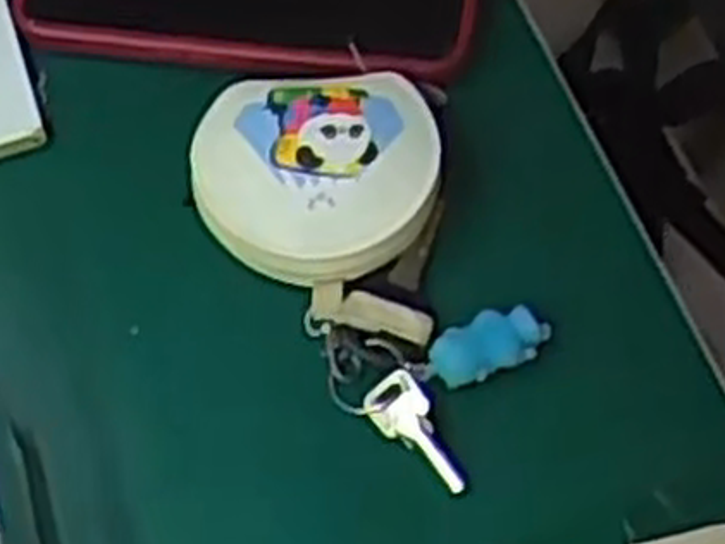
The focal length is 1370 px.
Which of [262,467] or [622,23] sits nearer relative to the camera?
[262,467]

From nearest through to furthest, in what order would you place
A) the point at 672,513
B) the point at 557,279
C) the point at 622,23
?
1. the point at 672,513
2. the point at 557,279
3. the point at 622,23

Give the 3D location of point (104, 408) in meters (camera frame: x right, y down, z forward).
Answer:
(-0.083, 0.044, 0.434)

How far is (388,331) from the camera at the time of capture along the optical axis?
1.433ft

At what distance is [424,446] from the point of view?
1.377 feet

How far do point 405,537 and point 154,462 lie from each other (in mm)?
82

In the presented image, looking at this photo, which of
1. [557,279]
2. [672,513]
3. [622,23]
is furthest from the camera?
[622,23]

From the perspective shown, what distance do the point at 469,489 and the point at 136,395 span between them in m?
0.110

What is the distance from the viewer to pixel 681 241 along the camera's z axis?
73.4 centimetres

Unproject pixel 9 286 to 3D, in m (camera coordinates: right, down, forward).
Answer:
(-0.118, 0.005, 0.451)

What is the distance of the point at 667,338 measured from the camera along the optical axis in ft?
1.449

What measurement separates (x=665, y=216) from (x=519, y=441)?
1.138ft

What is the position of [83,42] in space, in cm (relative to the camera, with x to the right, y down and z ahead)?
(-10.2, -8.4, 49.8)

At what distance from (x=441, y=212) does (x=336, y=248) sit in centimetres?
4.2

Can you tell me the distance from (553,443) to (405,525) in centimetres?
5.2

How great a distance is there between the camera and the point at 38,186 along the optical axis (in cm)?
47.7

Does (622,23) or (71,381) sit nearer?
(71,381)

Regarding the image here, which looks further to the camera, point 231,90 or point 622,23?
point 622,23

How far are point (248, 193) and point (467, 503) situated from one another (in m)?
0.120

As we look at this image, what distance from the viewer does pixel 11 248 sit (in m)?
0.460

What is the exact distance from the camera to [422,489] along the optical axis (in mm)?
418

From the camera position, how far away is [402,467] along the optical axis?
422mm

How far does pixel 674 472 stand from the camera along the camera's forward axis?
0.420m
